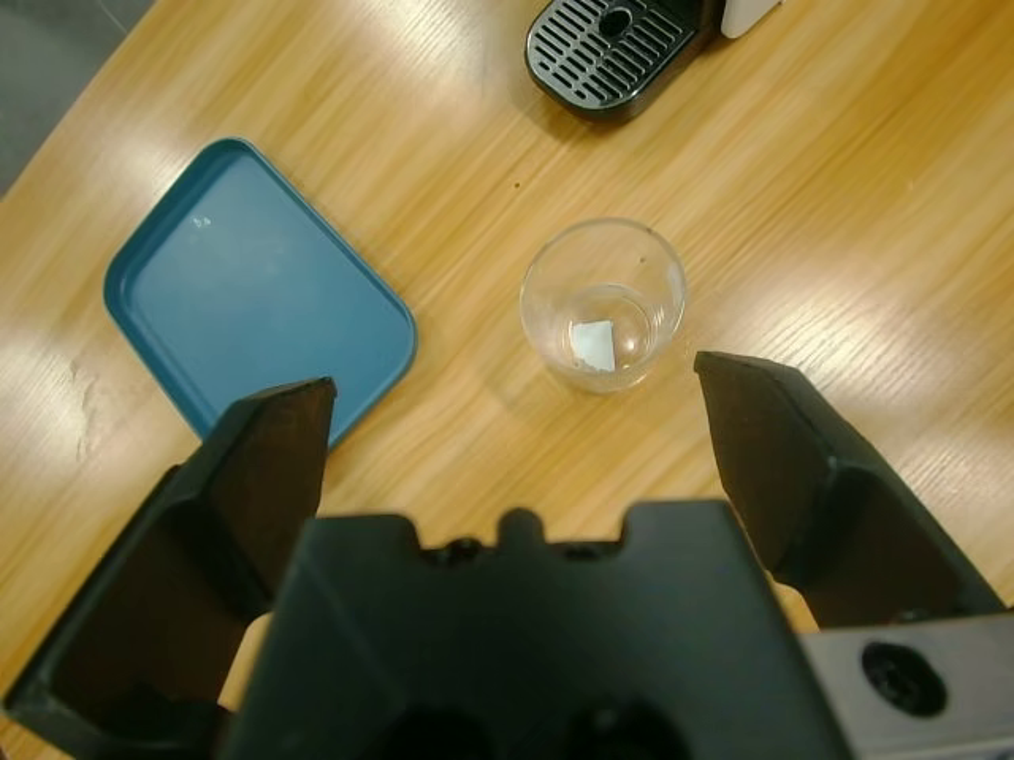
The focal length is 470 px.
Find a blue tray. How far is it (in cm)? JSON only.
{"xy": [255, 303], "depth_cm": 34.2}
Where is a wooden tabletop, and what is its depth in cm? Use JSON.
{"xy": [856, 208], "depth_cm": 26.2}
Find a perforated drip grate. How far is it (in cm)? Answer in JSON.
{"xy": [610, 48], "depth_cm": 27.3}
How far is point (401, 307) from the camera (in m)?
0.311
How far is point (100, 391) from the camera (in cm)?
36.8
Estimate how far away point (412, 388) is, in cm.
31.3
